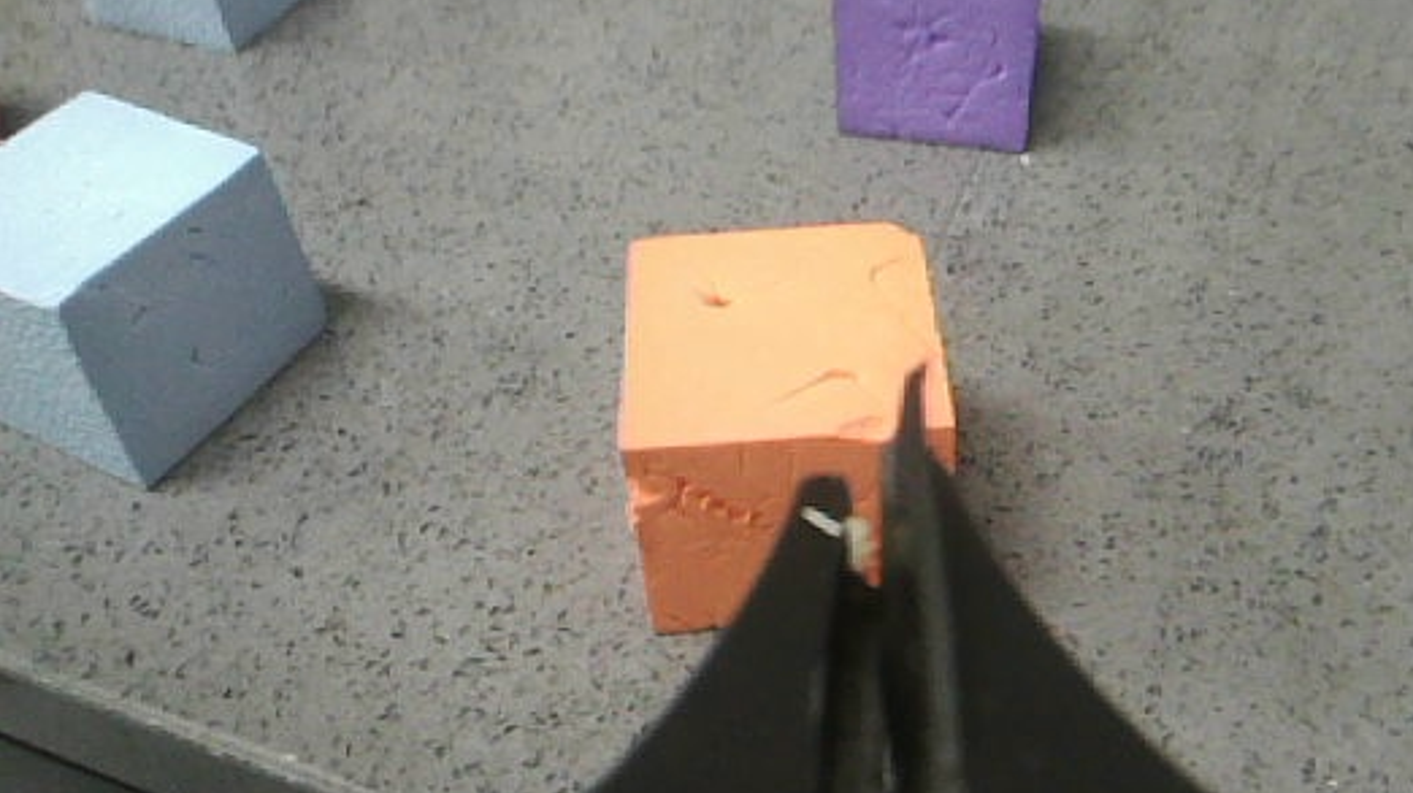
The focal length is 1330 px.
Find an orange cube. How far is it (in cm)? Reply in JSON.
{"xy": [772, 339], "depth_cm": 26.6}
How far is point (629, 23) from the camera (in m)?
0.47
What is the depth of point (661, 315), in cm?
27.1
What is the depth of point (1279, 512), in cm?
30.6
